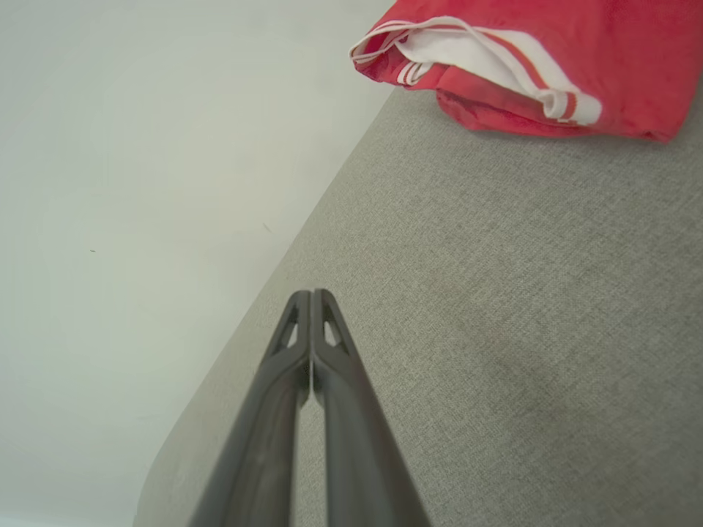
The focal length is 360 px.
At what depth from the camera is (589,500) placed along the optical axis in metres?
0.128

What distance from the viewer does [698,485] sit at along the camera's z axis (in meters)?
0.110

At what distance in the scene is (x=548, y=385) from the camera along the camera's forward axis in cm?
15.6

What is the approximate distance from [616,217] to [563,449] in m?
0.104

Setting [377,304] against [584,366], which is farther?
[377,304]

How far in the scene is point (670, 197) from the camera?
0.511 ft

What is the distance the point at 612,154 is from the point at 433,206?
112 mm

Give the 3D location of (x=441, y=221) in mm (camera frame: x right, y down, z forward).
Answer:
(62, -29, 261)

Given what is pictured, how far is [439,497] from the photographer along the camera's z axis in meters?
0.167

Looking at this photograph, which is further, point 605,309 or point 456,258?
point 456,258

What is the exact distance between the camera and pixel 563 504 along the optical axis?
0.436ft

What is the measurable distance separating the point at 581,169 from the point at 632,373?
0.107 metres

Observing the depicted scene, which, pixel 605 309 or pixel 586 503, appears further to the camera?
pixel 605 309

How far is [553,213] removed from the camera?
0.639 feet

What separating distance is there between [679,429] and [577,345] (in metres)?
0.043

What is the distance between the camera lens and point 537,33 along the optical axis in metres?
0.177

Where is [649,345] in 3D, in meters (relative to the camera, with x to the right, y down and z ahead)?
(0.111, 0.031, 0.137)

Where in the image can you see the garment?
[545, 65]
